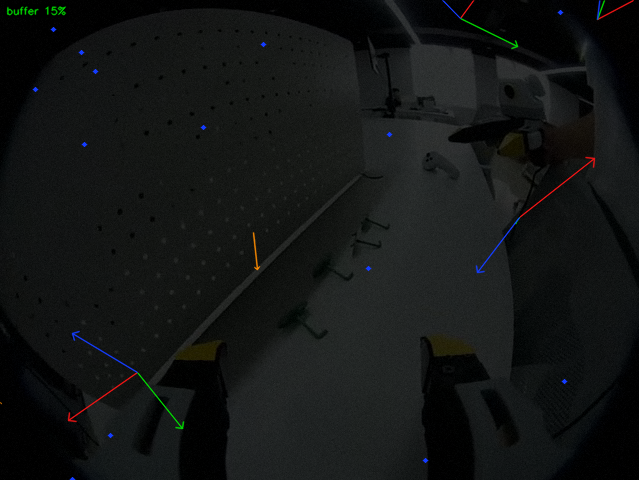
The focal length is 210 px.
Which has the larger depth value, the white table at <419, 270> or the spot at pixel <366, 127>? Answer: The spot at pixel <366, 127>.
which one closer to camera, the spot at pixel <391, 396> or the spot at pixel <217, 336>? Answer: The spot at pixel <391, 396>.
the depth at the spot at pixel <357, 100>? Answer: 41.9 cm.
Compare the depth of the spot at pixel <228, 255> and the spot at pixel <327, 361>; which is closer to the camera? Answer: The spot at pixel <327, 361>.
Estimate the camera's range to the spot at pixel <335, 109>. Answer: 35.9 cm.
